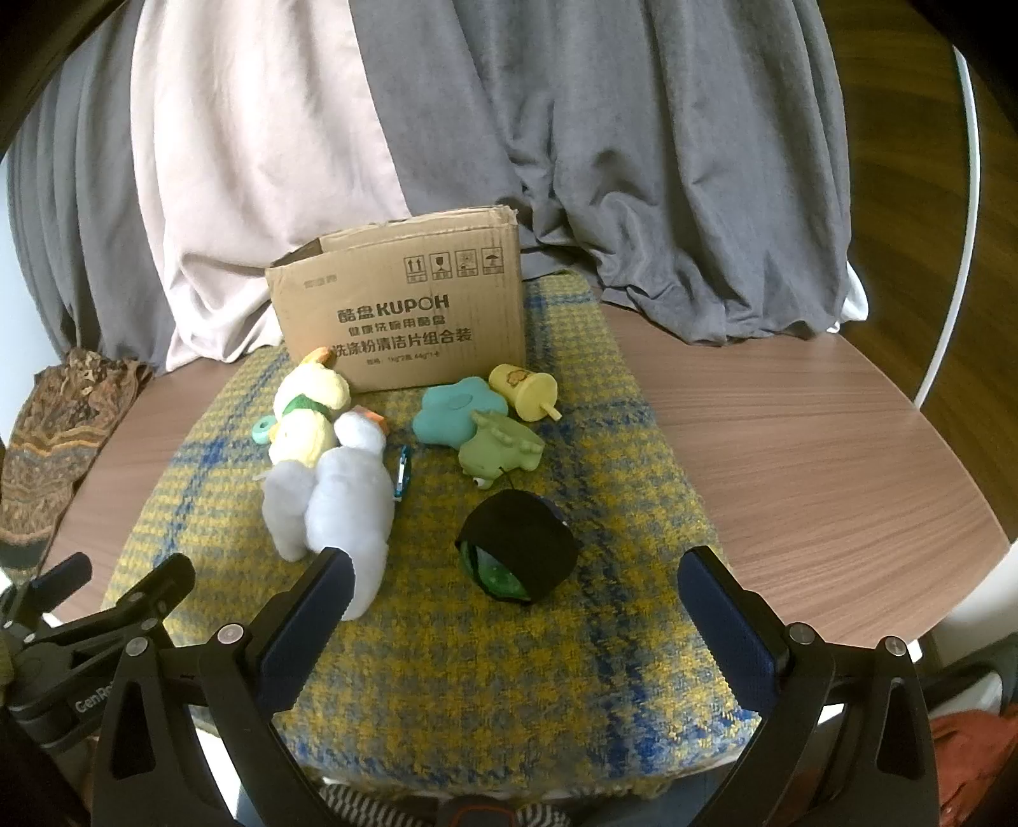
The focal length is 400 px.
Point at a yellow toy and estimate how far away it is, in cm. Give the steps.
Pixel: (532, 392)
Edges: (490, 386), (555, 401)
Size in the image = √((555 − 490)² + (401 − 386)²) = 67 px
True size ≈ 5.7 cm
Depth = focal length × true size / size in the image = 400 × 5.7 / 67 = 34.0 cm
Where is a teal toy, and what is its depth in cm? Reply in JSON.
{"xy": [443, 420], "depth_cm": 30.1}
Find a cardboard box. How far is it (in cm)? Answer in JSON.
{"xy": [418, 299], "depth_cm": 31.8}
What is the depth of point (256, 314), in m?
0.509
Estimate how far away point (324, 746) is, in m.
0.142
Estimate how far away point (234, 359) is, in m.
0.512
